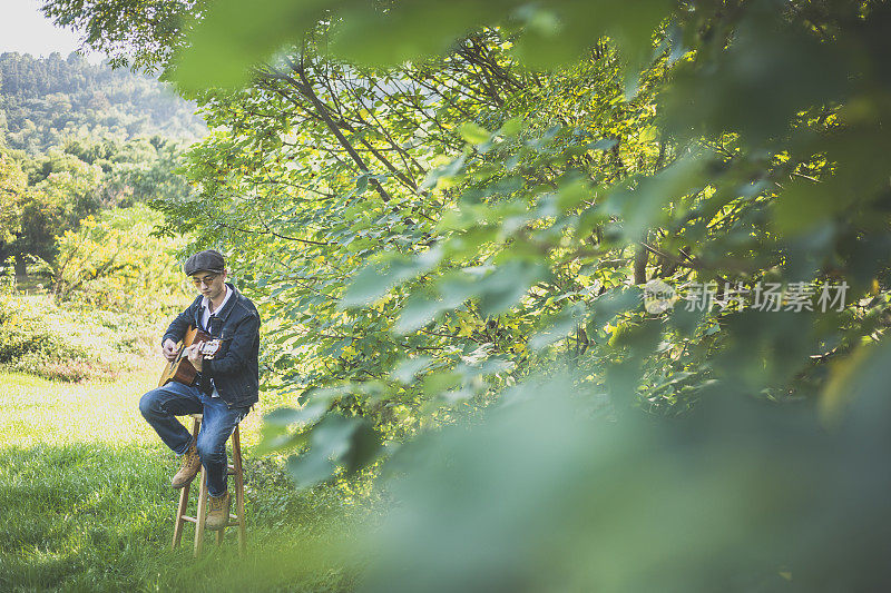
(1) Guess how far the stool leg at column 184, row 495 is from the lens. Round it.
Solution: Around 3.5 meters
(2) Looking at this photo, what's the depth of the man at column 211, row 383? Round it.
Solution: Around 3.3 meters
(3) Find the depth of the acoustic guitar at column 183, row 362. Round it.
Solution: Around 3.2 meters
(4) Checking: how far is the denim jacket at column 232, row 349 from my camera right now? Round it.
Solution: Around 3.1 meters
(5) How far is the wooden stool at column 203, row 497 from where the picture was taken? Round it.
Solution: Around 3.4 meters
